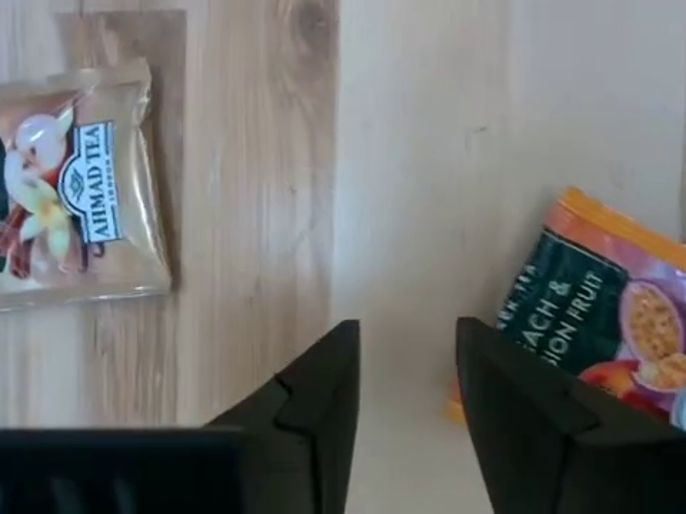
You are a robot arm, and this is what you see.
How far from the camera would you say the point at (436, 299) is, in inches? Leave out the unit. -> 4.7
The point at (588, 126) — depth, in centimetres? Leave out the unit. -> 11.2
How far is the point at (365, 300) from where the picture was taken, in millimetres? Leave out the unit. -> 123
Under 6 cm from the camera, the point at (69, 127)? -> No.
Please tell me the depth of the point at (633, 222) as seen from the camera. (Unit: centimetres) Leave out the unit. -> 10.8
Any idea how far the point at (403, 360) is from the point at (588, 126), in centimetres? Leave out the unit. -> 7.6
